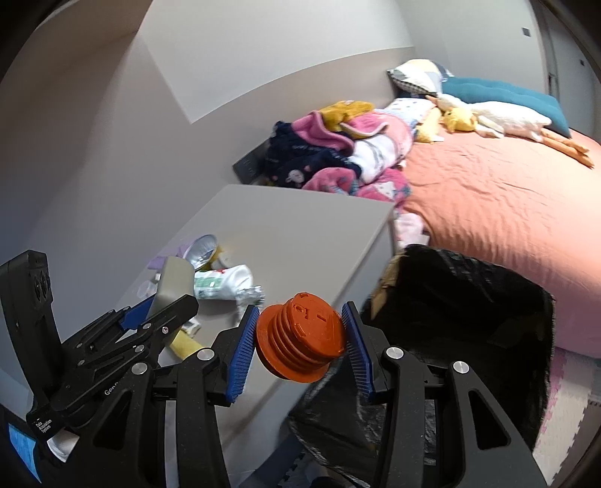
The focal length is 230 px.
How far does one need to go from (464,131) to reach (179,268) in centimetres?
139.0

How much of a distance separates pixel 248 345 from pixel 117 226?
554 millimetres

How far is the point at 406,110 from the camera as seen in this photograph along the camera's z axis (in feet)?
3.415

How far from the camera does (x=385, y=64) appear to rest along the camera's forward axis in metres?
1.126

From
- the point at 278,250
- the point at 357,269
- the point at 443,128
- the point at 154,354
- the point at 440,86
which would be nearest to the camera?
the point at 154,354

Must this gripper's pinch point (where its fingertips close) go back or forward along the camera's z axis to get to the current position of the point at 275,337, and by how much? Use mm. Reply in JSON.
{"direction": "back", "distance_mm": 32}

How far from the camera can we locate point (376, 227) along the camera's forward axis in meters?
0.315

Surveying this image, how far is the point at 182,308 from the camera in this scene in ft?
0.482

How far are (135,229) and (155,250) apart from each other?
3.32 inches

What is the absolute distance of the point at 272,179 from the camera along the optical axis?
66.4cm

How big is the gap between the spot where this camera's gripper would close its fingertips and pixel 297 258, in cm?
20.5

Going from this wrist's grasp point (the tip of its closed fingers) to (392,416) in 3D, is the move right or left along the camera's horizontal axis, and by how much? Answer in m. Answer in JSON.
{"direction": "right", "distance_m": 0.024}

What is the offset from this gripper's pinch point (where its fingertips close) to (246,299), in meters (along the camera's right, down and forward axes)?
(-0.070, 0.022, 0.148)

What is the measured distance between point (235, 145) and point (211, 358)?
0.675m

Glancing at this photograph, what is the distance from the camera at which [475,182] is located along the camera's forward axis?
0.653 m

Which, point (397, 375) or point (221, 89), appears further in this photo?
point (221, 89)

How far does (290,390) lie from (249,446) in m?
0.107

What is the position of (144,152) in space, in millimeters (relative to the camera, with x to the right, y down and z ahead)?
(-385, -244, 428)

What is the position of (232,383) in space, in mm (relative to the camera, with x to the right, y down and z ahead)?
(-24, 45, 67)

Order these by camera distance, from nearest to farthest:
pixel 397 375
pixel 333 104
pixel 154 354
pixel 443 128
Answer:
1. pixel 397 375
2. pixel 154 354
3. pixel 333 104
4. pixel 443 128

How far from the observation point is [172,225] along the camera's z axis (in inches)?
21.68

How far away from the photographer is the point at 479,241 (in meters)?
0.546

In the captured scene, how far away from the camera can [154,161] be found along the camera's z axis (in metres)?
0.456

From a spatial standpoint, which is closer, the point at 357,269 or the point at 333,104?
the point at 357,269

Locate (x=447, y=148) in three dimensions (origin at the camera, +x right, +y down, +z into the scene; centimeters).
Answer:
(68.8, -49.0, 84.6)

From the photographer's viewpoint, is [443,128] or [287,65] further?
[443,128]

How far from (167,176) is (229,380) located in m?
0.587
